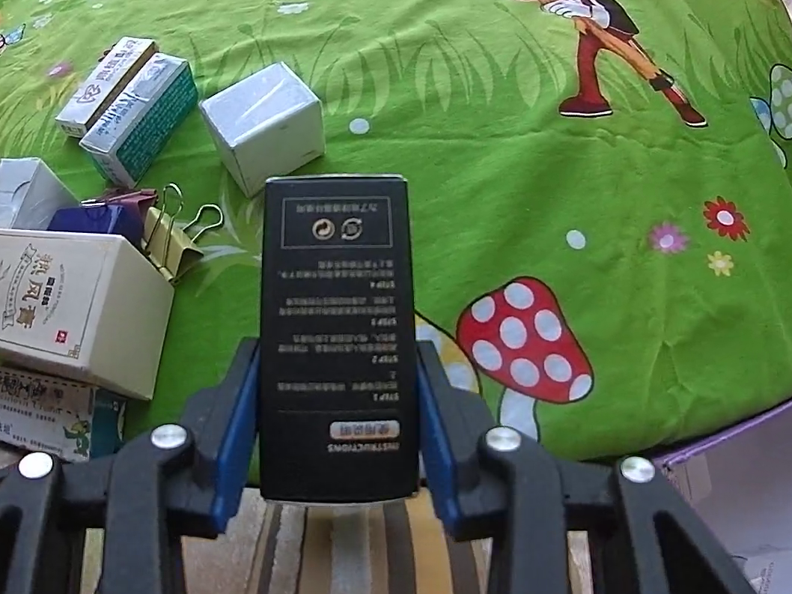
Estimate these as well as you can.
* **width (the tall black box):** 1.5 inches.
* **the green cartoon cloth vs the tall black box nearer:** The tall black box.
